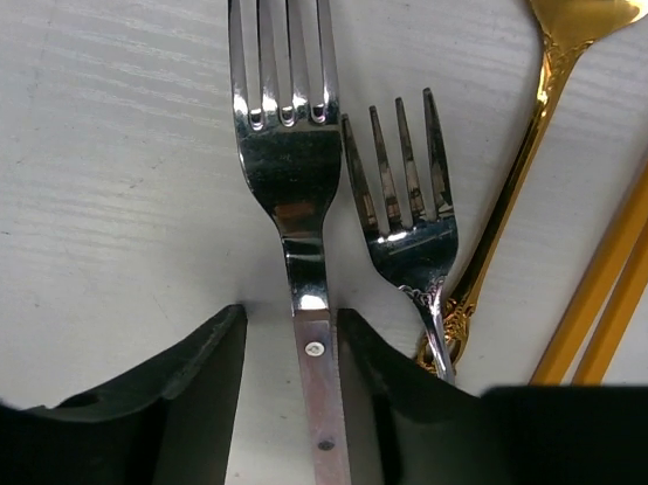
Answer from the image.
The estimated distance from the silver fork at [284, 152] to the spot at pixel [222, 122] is 0.021 m.
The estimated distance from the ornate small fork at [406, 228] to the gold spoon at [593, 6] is 0.067 m.
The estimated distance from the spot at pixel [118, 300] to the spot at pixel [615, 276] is 0.155 m.
